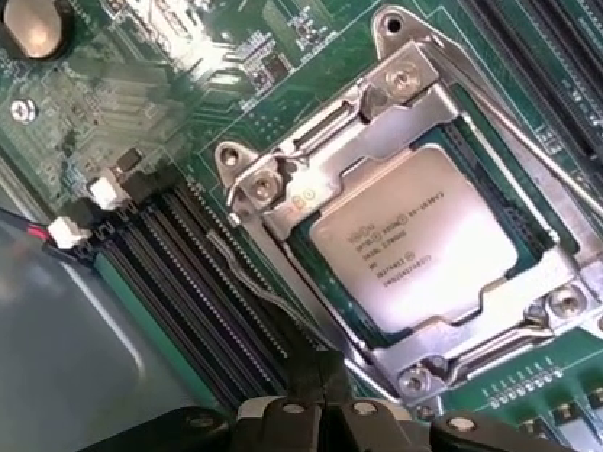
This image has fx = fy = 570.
**I'm trying to tell which is farther from the camera, the point at (x=267, y=415) or the point at (x=258, y=119).**
the point at (x=258, y=119)

**Along the viewing direction, how far away is the point at (x=471, y=355) in cm?**
15.7 cm

**Estimate the camera's range to the point at (x=513, y=387). (Unit: cm)**
16.2 cm

